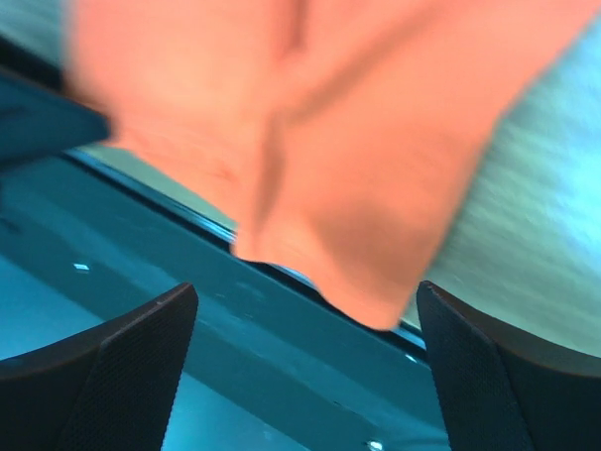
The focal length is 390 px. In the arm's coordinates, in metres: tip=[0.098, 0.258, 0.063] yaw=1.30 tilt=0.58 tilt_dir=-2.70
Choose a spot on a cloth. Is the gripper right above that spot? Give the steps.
Cloth: pixel (331, 123)
Where the gripper would land: (343, 243)
Error right in the image ≈ -0.007 m
Error up in the image ≈ 0.055 m
Image right, in the arm's axes = (cos(yaw), sin(yaw)) = (cos(1.30), sin(1.30)) = (0.267, 0.964)
Image up, in the arm's axes = (-sin(yaw), cos(yaw)) = (-0.964, 0.267)
Move = error right * image right + error up * image up = -0.007 * (0.267, 0.964) + 0.055 * (-0.964, 0.267) = (-0.055, 0.008) m
New position = tip + move = (0.098, 0.258) + (-0.055, 0.008) = (0.043, 0.266) m
Distance to move = sqrt((-0.055)^2 + 0.008^2) = 0.056 m
Lined up (within 0.02 m)? 0.056 >= 0.02, so no
